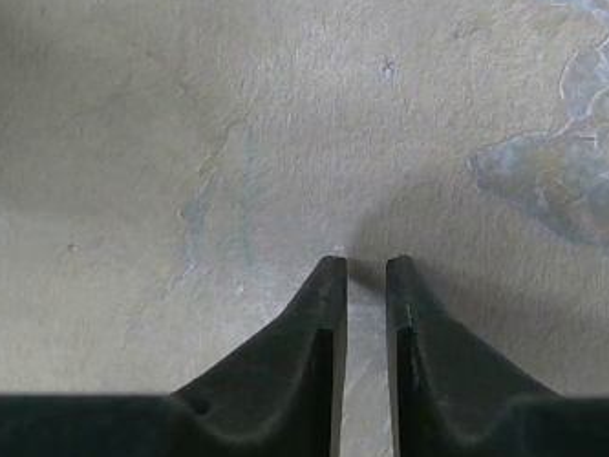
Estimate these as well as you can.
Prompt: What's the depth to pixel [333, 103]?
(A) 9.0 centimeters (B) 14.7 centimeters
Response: B

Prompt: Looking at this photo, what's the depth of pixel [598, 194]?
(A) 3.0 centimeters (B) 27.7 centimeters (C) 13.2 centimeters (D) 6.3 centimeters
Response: C

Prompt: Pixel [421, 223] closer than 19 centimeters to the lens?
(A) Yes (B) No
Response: A

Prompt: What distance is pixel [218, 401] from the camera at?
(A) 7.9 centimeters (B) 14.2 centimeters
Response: A

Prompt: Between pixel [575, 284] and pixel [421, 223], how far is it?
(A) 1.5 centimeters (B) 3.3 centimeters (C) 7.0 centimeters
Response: B

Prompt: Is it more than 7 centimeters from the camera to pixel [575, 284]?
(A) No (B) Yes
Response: B

